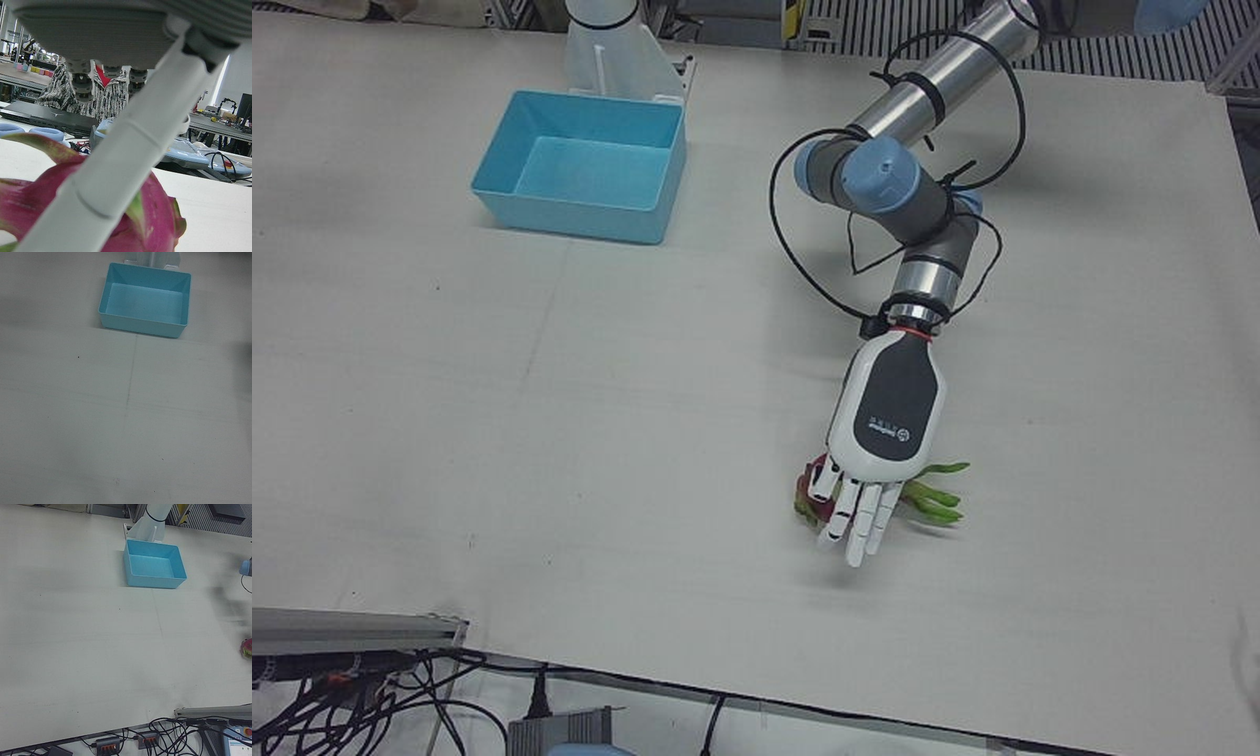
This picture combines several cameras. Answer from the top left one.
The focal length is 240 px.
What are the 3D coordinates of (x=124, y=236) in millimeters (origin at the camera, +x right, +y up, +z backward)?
(-1, -59, -131)

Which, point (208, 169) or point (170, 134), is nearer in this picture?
point (170, 134)

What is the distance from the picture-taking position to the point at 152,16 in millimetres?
82

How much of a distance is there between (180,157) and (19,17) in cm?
56.2

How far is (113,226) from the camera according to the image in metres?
0.068

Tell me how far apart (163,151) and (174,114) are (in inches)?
0.44

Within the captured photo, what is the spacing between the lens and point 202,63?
73mm

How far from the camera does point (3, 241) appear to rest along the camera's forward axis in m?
0.203

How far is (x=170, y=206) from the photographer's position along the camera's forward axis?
16.1 cm

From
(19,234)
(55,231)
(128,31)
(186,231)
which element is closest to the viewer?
(55,231)

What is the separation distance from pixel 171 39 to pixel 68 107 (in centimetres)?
130.4

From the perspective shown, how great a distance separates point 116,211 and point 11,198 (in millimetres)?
107

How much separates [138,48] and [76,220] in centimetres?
6.6

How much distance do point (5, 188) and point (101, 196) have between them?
112 mm

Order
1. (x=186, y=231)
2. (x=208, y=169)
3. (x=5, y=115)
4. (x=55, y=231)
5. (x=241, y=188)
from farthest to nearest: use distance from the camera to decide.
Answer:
(x=5, y=115), (x=208, y=169), (x=241, y=188), (x=186, y=231), (x=55, y=231)

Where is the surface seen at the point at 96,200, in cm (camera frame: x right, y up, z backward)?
(-0.8, -2.0, -6.4)

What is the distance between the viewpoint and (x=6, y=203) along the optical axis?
144mm

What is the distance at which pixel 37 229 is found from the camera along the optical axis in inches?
2.58

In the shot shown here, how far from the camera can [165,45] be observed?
9.4 centimetres

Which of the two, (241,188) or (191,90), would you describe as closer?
(191,90)

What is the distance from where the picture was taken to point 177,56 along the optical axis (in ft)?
0.241

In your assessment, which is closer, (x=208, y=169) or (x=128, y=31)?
(x=128, y=31)

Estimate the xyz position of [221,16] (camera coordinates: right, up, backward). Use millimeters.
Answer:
(25, 29, -65)
